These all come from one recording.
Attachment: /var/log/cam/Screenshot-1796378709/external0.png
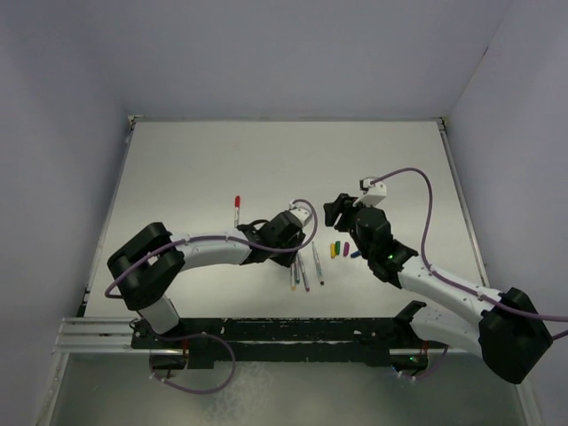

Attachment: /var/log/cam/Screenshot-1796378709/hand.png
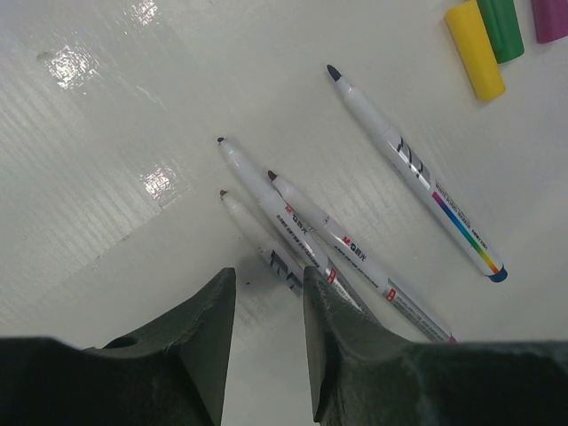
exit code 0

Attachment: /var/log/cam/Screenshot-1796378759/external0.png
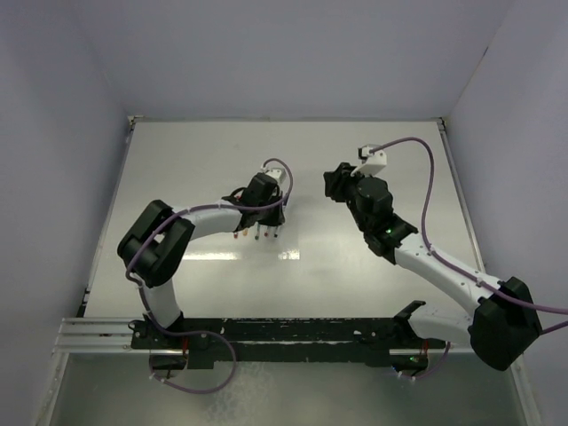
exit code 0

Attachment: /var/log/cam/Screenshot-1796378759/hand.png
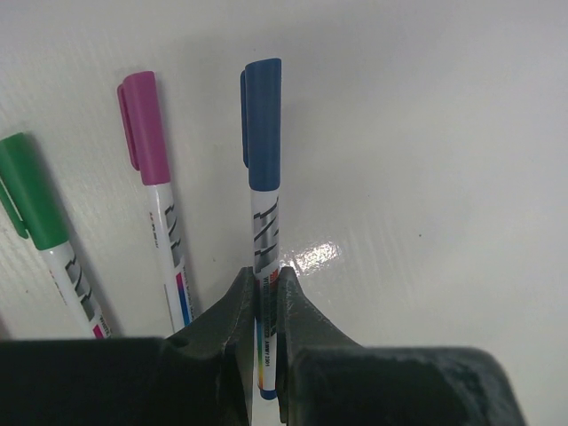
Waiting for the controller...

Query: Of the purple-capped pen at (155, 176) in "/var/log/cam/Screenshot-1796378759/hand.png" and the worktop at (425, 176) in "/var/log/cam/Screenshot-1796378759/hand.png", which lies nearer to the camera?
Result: the purple-capped pen
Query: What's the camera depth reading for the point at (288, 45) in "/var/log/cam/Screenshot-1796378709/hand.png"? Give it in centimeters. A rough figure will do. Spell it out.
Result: fourteen centimetres
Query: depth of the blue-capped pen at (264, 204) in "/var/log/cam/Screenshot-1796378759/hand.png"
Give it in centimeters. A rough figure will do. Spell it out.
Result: eleven centimetres
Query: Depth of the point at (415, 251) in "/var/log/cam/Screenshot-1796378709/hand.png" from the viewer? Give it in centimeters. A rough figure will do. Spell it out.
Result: seventeen centimetres
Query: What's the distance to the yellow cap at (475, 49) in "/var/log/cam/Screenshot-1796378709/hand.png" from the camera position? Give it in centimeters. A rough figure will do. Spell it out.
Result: fourteen centimetres
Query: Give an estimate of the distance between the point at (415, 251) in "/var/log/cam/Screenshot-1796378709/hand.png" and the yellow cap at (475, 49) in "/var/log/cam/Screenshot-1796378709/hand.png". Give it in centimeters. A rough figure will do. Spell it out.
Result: nine centimetres
